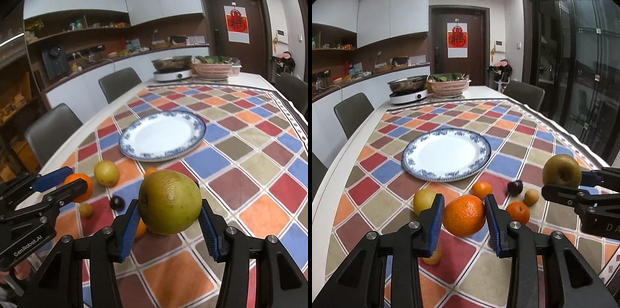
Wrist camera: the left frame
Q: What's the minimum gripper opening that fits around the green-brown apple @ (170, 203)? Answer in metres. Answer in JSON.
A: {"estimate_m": 0.046}
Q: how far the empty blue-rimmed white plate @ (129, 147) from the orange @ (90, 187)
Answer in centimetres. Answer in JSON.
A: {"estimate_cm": 18.9}
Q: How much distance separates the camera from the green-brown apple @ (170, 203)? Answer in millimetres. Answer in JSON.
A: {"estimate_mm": 90}
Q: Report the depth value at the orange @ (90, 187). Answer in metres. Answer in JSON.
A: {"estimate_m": 0.150}
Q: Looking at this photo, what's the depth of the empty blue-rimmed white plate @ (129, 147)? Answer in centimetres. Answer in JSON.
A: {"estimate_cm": 32.8}
